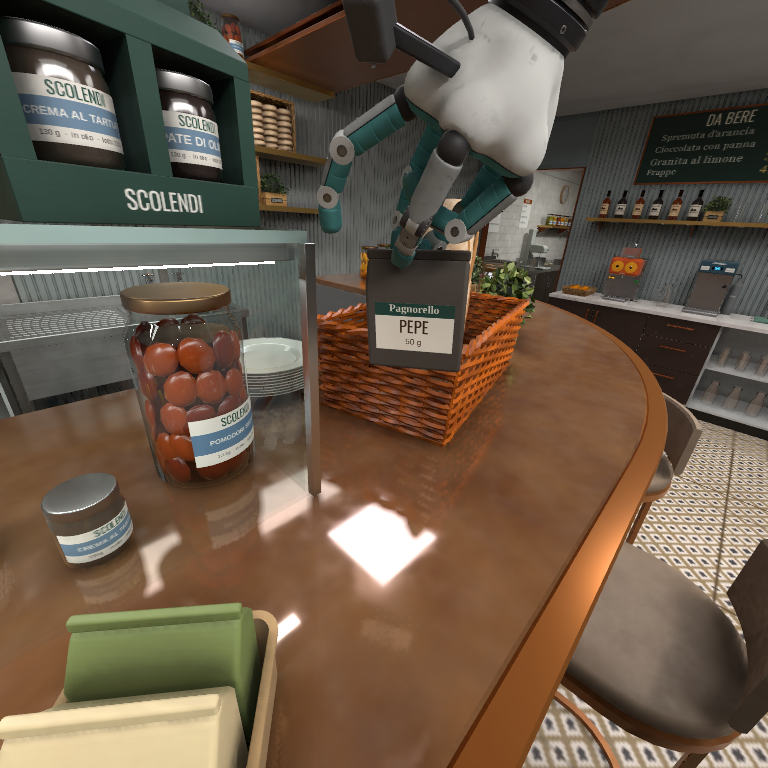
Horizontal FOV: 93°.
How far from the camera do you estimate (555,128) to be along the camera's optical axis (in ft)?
12.639

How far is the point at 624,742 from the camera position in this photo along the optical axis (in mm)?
1153

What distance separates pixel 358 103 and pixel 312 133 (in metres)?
0.568

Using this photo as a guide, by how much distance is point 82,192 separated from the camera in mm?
238

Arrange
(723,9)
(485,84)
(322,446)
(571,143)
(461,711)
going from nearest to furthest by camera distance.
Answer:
(485,84) → (461,711) → (322,446) → (723,9) → (571,143)

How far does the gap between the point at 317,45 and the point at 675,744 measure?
2.948m

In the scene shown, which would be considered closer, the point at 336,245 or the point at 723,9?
the point at 723,9

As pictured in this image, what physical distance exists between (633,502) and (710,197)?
4133 mm

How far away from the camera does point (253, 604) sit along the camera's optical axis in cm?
32.1

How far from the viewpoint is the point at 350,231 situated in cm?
344.9

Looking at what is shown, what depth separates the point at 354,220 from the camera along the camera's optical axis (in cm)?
343.7

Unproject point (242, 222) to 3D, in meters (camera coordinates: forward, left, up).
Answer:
(0.342, 0.135, 0.154)

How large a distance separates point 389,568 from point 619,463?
40.4cm

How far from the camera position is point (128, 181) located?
258mm

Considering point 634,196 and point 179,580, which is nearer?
point 179,580

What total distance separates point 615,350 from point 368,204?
304.4 centimetres

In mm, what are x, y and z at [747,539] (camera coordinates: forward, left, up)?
(1967, -1990, -851)

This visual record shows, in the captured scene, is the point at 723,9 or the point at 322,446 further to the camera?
the point at 723,9

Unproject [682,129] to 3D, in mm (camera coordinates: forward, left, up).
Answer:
(3169, -2632, 2244)

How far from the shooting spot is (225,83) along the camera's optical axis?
1.007ft

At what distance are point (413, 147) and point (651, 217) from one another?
7.825 ft

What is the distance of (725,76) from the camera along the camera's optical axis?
2.650 metres

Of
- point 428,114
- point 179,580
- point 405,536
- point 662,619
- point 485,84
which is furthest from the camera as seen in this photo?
point 662,619
